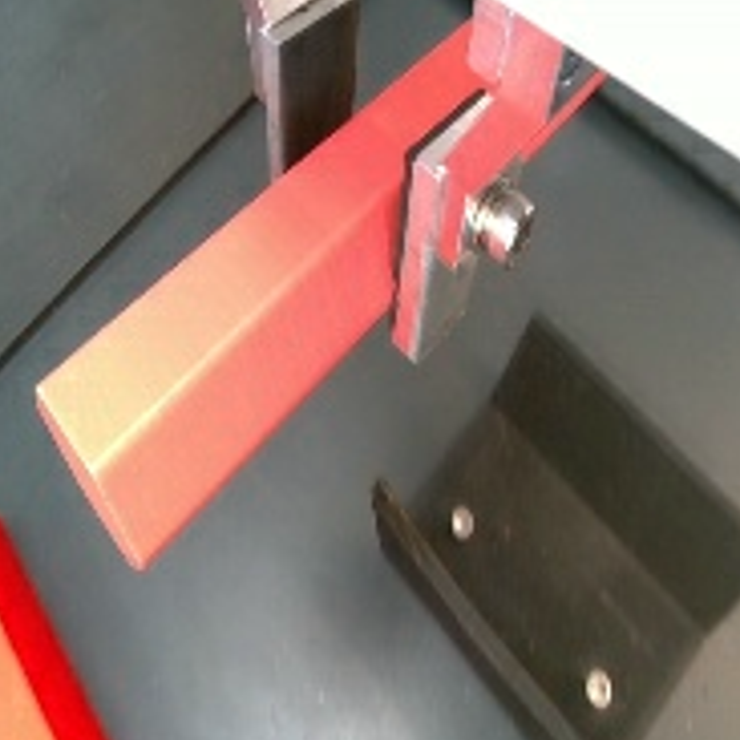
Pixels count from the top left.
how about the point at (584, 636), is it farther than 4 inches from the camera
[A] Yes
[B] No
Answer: A
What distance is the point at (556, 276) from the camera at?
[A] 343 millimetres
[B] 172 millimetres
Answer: A
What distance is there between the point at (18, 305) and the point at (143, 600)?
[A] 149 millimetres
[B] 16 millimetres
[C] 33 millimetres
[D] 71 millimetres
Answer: A
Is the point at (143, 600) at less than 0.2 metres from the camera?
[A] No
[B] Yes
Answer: A
